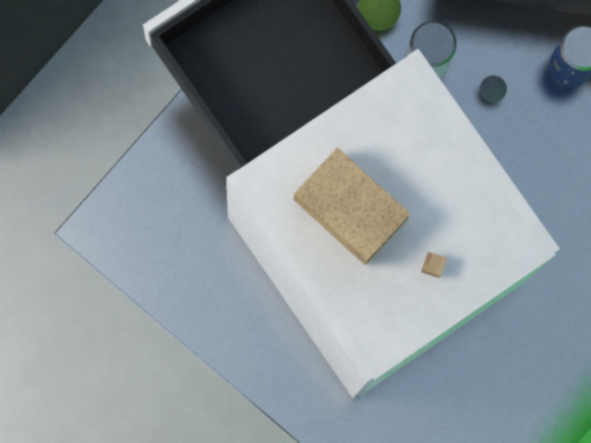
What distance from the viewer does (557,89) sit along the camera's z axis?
316.0 centimetres

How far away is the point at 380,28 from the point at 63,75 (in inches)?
35.35

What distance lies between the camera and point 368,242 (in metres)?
2.70

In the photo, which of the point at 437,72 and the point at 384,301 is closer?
the point at 384,301

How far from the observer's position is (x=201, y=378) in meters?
3.78

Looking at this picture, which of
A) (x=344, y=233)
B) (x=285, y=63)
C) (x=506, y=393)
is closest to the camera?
(x=344, y=233)

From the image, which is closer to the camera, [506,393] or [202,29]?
[202,29]

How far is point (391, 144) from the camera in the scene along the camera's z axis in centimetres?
277.6

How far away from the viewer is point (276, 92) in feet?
9.50

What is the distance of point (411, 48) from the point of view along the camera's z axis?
9.977 ft

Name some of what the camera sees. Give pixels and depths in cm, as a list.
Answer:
- can [434, 45]: 303.9 cm

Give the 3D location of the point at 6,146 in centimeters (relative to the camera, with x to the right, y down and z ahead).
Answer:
(-51.3, -13.3, 382.7)

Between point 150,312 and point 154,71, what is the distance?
2.801ft

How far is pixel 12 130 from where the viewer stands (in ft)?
12.57

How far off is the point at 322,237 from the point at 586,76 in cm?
55.6

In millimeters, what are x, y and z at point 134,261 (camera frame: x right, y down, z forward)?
(-232, 58, 3109)

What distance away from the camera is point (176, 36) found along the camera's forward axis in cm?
289.7

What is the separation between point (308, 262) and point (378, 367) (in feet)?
0.53
